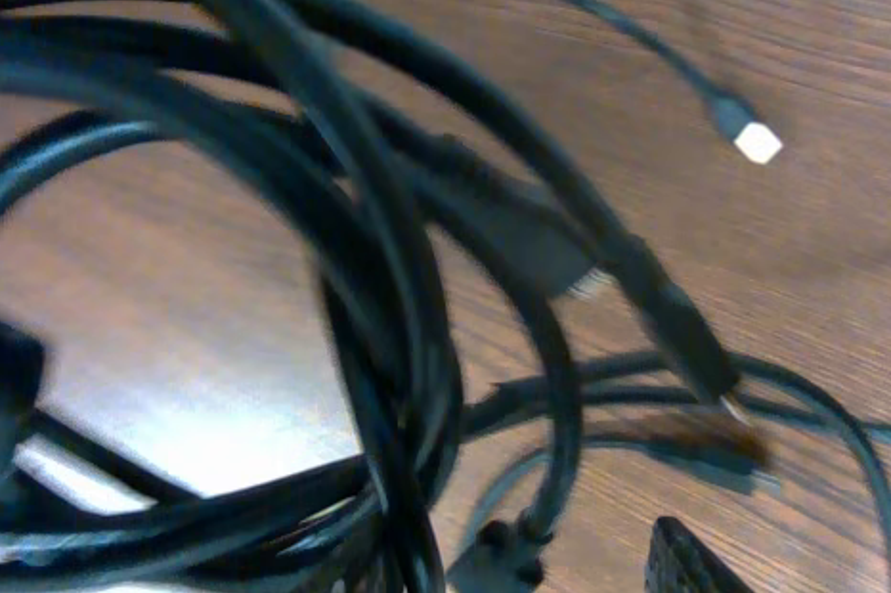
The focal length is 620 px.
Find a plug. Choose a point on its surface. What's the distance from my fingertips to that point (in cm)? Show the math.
Where the fingertips would meet: at (528, 554), depth ≈ 9.5 cm
Plug: at (754, 138), depth ≈ 26.2 cm
Forward = object depth - fingertip depth = 26.2 - 9.5 = 16.7 cm
Right of the fingertips ≈ 9.5 cm
Down from the fingertips ≈ -11.4 cm
Distance = √(forward² + right² + down²) = √(16.7² + 9.5² + (-11.4)²) = 22.3 cm
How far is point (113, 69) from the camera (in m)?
0.07
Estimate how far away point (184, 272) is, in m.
0.37
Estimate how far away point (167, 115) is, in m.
0.07
